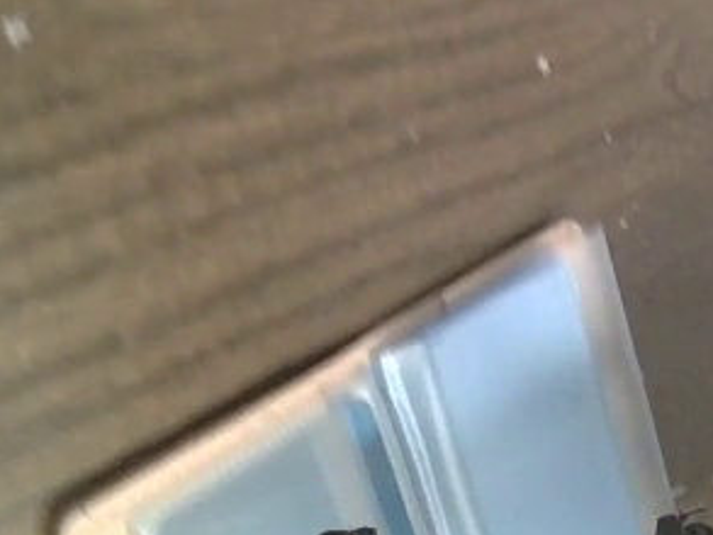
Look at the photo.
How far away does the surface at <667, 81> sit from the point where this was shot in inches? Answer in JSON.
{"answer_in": 12.3}
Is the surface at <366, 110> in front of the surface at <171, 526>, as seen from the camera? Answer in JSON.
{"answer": false}
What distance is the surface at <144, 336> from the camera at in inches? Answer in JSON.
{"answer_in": 7.5}
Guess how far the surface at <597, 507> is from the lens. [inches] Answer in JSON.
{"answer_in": 10.2}
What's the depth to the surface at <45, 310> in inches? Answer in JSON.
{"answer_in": 7.0}
